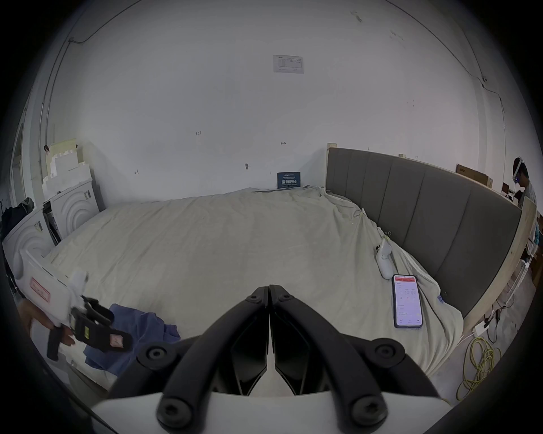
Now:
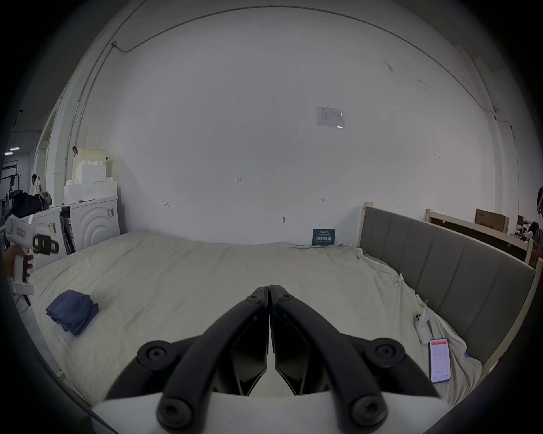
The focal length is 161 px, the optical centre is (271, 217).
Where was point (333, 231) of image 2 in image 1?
[298, 174]
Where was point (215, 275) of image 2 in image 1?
[179, 222]
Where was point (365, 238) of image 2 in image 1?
[330, 177]
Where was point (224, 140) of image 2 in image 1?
[182, 99]
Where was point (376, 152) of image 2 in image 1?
[339, 95]
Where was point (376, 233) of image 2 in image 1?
[338, 171]
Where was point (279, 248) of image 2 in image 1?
[244, 193]
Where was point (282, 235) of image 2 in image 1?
[247, 182]
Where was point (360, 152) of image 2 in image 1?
[321, 95]
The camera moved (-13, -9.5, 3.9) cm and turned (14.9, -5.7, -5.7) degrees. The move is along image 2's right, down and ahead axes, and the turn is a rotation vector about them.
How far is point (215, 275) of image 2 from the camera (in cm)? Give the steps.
In image 1: (179, 222)
Lens distortion: too large to triangulate
Estimated depth ≈ 67.5 cm
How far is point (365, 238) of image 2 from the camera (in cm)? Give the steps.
In image 1: (330, 177)
Lens distortion: too large to triangulate
Estimated depth ≈ 96.3 cm
